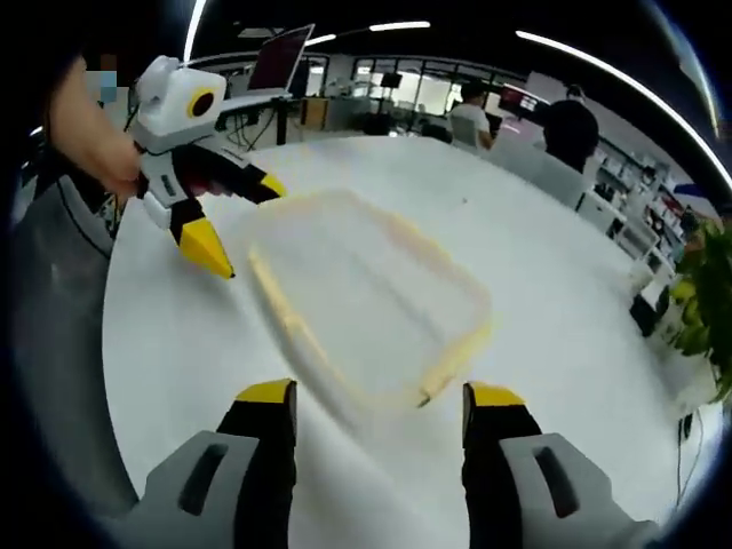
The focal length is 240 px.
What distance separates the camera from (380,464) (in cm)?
11.7

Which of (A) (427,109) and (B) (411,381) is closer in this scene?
(B) (411,381)

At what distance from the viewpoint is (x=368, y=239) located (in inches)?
11.11

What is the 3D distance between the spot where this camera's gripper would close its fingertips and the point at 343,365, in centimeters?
5.2

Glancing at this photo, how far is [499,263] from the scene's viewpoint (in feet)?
0.956

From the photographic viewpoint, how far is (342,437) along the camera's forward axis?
128 millimetres

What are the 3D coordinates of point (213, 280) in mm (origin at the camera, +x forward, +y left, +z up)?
(200, 161, -2)

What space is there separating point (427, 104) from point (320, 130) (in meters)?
2.388

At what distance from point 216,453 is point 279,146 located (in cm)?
70.2

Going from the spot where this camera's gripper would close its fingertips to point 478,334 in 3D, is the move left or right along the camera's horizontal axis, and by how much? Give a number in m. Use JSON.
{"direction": "right", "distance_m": 0.081}

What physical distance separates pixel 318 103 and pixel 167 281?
206.29 inches

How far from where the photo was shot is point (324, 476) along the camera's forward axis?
10.6 centimetres

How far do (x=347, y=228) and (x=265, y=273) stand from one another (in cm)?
11.8

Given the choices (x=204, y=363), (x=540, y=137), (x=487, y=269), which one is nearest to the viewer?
(x=204, y=363)

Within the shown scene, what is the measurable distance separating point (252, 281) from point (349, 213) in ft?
0.547

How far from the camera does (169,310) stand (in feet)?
0.540

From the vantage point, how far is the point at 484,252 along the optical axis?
11.95 inches

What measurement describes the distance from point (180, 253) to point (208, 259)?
6.01 inches

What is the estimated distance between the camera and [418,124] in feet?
14.313

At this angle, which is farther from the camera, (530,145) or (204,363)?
(530,145)

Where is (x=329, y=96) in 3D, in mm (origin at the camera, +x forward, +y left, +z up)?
(4077, 1005, 3926)

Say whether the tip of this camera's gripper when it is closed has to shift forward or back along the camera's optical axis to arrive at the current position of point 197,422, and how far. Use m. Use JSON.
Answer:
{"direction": "back", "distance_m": 0.019}

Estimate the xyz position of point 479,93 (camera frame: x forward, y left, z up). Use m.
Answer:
(1.459, -0.869, 1.564)

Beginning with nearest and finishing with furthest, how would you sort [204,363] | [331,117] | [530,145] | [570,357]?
[204,363] → [570,357] → [530,145] → [331,117]

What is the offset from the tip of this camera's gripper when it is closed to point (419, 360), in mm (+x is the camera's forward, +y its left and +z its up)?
(50, -21, -8)

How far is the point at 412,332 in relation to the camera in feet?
0.642
